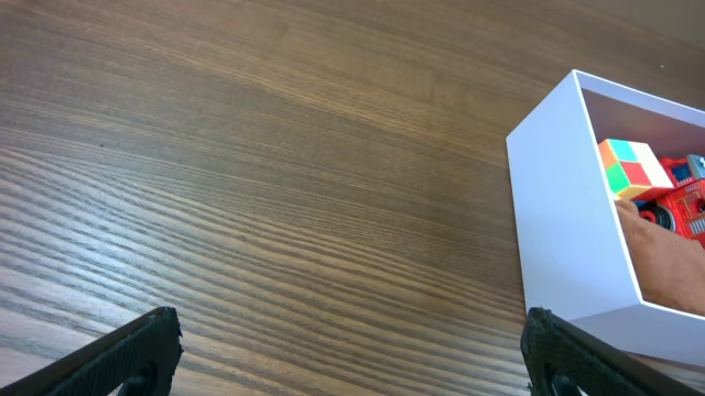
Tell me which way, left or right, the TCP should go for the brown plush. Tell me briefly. Right, judging by the image.
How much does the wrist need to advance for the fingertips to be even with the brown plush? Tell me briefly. 13.1 cm more.
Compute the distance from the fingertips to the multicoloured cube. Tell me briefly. approx 32.3 cm
